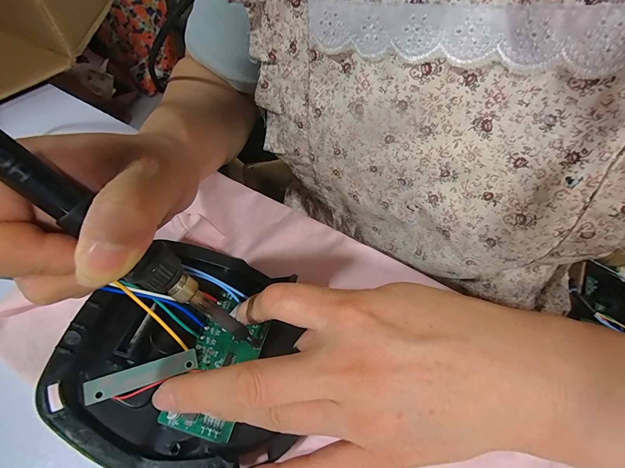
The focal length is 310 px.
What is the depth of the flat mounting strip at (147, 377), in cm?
16.9
